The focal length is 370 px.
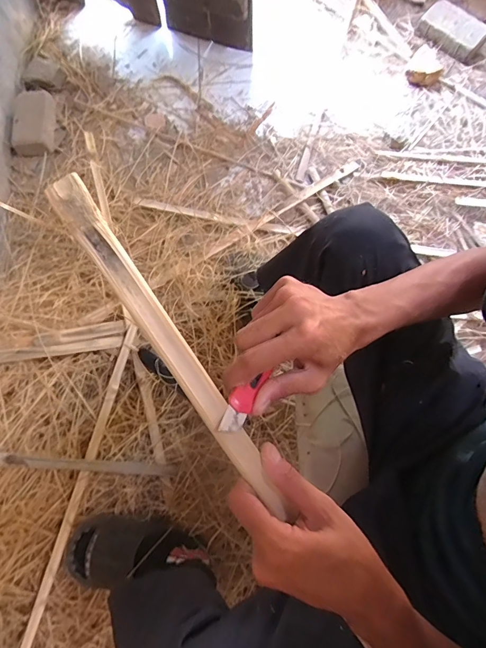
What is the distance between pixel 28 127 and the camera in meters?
1.130

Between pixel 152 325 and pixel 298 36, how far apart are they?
1.678 m

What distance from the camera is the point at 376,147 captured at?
1.115 m

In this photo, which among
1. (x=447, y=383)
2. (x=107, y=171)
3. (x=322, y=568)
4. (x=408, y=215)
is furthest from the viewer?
(x=107, y=171)

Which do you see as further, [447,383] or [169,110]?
[169,110]

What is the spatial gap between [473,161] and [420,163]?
15.0 cm

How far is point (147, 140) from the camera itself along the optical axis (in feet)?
3.902

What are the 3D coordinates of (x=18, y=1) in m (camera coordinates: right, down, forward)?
(-0.749, -1.074, 1.248)

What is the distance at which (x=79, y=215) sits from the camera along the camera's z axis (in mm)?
251

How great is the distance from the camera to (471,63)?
1.180 meters

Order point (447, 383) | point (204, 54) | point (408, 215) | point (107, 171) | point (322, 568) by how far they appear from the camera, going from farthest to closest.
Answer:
point (204, 54) → point (107, 171) → point (408, 215) → point (447, 383) → point (322, 568)

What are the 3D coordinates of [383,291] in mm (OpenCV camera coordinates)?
(145, -33, 387)

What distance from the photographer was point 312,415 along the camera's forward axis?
0.683 m

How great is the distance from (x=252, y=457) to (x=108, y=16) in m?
1.631

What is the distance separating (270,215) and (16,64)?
987 millimetres

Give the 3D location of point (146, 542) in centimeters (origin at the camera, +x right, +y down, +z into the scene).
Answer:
(-19.3, 44.0, 75.4)

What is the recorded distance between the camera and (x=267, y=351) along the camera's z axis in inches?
11.46

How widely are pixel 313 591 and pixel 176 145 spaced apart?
118.1cm

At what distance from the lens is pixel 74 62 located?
131.2 cm

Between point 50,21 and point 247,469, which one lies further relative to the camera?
point 50,21

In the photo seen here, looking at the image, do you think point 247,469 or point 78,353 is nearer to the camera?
point 247,469

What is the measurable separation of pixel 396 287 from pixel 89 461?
2.154ft

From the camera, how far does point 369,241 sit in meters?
0.480
